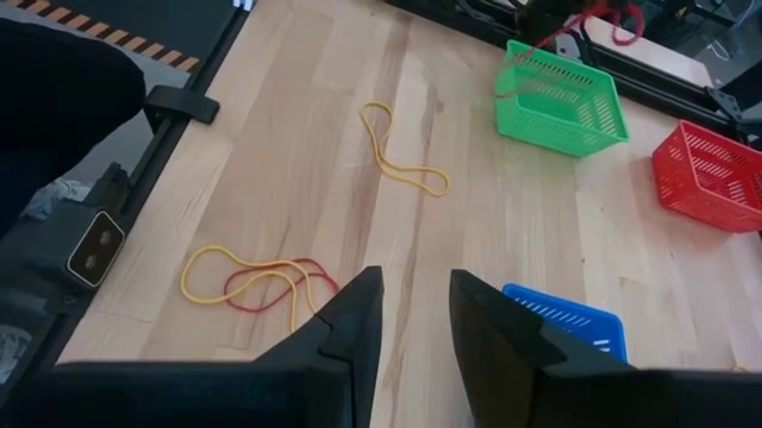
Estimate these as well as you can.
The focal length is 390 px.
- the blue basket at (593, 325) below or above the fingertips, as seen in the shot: Below.
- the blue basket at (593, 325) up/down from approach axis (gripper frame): Down 14.7 centimetres.
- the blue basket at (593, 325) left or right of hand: Right.
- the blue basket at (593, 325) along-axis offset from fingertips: 17.7 centimetres.
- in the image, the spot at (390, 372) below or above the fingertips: Below.
